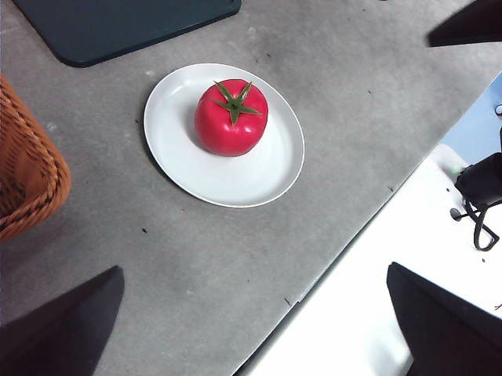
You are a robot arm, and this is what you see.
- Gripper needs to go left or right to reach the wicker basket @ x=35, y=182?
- left
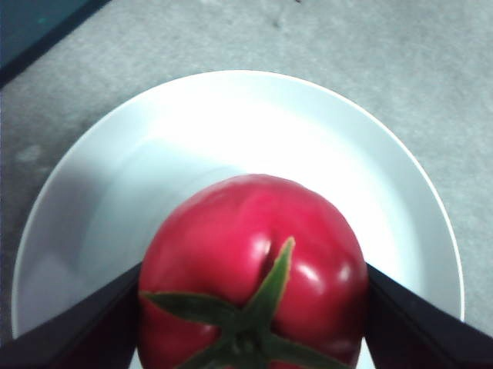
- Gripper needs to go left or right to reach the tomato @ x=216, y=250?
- left
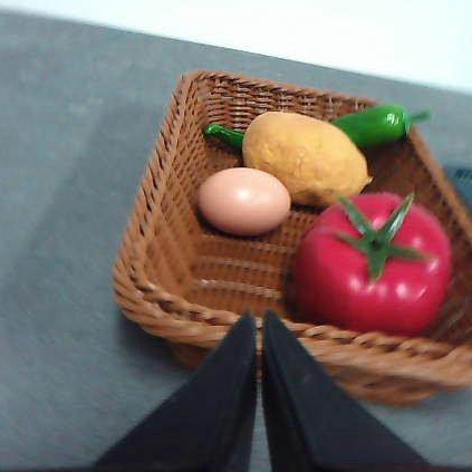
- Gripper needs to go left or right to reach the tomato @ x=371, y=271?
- right
